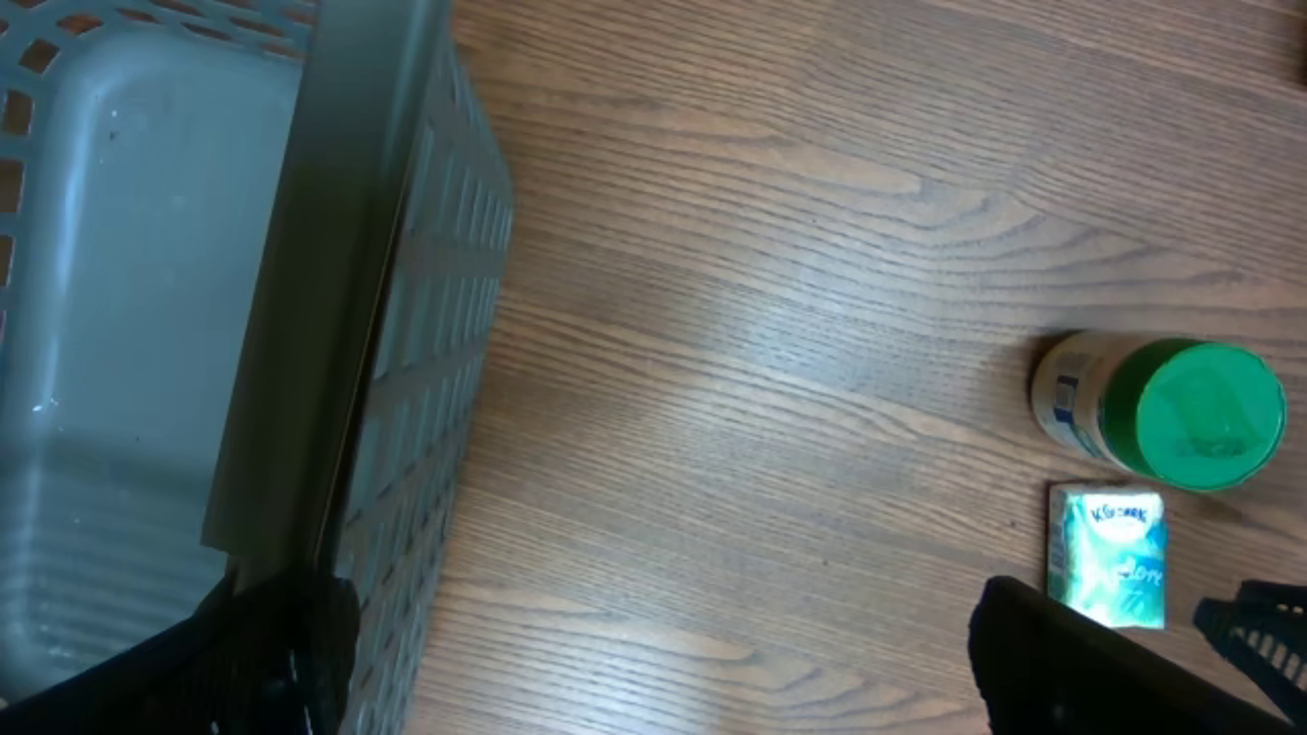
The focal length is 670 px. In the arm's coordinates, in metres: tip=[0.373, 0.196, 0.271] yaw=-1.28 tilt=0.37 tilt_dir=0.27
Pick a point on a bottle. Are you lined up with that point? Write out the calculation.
Bottle: pixel (1165, 405)
Going straight down, the gripper lands at: (651, 385)
Offset right in the image ≈ 0.223 m
Offset up in the image ≈ 0.003 m
Image right, in the arm's axes = (cos(yaw), sin(yaw)) = (cos(-1.28), sin(-1.28)) = (0.287, -0.958)
Image up, in the arm's axes = (-sin(yaw), cos(yaw)) = (0.958, 0.287)
Move = offset right · image right + offset up · image up = 0.223 · (0.287, -0.958) + 0.003 · (0.958, 0.287) = (0.067, -0.213) m
Target = tip + move = (0.373, 0.196) + (0.067, -0.213) = (0.440, -0.017) m
Length of the move = √(0.067² + (-0.213)²) = 0.223 m
Lined up (within 0.02 m)? 0.223 ≥ 0.02, so no
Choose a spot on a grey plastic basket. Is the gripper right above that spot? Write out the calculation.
Grey plastic basket: pixel (256, 197)
Going straight down, the gripper lands at: (651, 385)
Offset right in the image ≈ -0.212 m
Offset up in the image ≈ 0.101 m
Image right, in the arm's axes = (cos(yaw), sin(yaw)) = (cos(-1.28), sin(-1.28)) = (0.287, -0.958)
Image up, in the arm's axes = (-sin(yaw), cos(yaw)) = (0.958, 0.287)
Move = offset right · image right + offset up · image up = -0.212 · (0.287, -0.958) + 0.101 · (0.958, 0.287) = (0.036, 0.232) m
Target = tip + move = (0.373, 0.196) + (0.036, 0.232) = (0.409, 0.428) m
Length of the move = √(0.036² + 0.232²) = 0.235 m
Lined up (within 0.02 m)? 0.235 ≥ 0.02, so no
